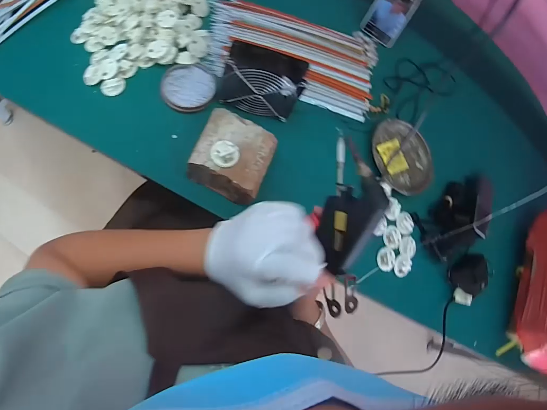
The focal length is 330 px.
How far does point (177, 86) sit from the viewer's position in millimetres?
494

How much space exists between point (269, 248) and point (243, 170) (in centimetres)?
20.5

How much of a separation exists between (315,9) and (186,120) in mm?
518

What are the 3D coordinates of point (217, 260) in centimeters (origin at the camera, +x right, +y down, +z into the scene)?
(-5.1, 5.1, 29.7)

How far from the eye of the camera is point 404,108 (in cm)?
61.4

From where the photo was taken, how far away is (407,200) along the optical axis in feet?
1.890

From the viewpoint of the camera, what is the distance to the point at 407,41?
64.5cm

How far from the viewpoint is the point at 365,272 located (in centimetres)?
52.6

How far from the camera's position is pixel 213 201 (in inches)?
18.84

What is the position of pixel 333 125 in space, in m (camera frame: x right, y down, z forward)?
(0.110, -0.137, 0.560)

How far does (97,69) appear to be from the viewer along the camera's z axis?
1.472ft

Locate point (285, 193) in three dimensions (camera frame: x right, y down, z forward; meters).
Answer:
(0.020, -0.019, 0.539)

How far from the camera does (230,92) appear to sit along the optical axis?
495mm

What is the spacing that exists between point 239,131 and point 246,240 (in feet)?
0.773

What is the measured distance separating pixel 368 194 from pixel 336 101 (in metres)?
0.312

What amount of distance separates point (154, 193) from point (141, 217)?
0.087 meters

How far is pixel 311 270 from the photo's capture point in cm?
26.3
